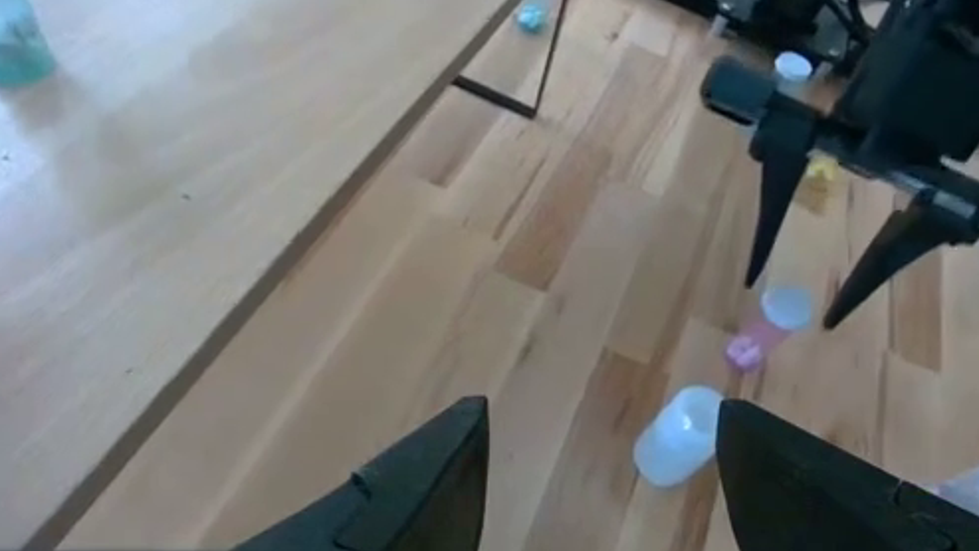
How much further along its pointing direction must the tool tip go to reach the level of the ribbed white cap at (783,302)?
The ribbed white cap at (783,302): 24.1 centimeters.

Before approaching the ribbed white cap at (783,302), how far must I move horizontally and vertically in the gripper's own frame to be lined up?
It's 11.4 centimeters to the right and 5.7 centimeters down.

